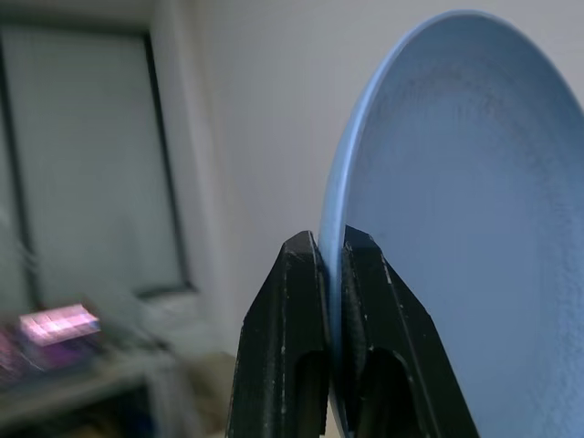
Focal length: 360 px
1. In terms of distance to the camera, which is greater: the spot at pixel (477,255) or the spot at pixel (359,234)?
The spot at pixel (477,255).
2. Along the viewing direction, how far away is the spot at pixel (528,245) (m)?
0.169 m.
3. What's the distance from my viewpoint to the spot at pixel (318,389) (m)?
0.061 m.
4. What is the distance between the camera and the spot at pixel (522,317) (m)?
0.162 m.
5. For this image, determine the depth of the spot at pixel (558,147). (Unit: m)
0.171 m.
